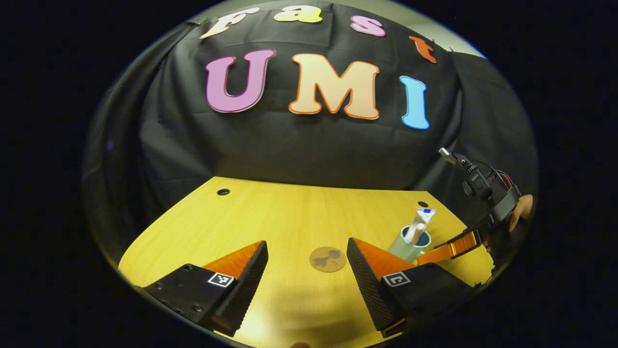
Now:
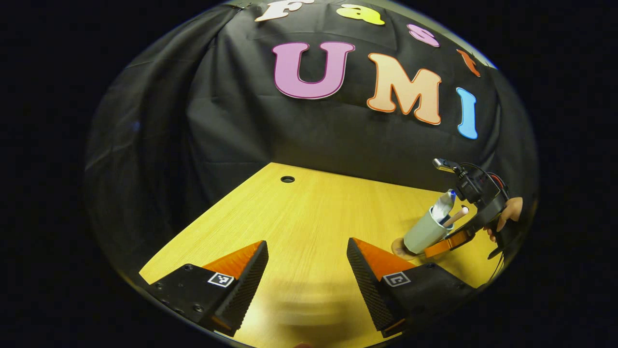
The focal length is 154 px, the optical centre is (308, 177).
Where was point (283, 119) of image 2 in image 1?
[215, 134]
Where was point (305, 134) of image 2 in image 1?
[236, 146]
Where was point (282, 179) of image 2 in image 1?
[218, 192]
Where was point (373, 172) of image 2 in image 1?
[309, 176]
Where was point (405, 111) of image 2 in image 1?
[333, 109]
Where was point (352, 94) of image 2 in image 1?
[275, 101]
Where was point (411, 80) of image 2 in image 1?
[340, 75]
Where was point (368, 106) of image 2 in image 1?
[290, 110]
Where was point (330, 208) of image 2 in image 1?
[253, 218]
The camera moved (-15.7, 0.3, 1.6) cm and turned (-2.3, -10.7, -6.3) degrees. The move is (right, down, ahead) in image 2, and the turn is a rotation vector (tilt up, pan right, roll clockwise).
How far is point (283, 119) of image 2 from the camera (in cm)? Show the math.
Same point in image 1: (215, 134)
Lens distortion: too large to triangulate
Depth ~ 58.8 cm
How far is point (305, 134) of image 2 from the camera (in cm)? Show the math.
Same point in image 1: (236, 146)
Lens distortion: too large to triangulate
Depth ~ 60.6 cm
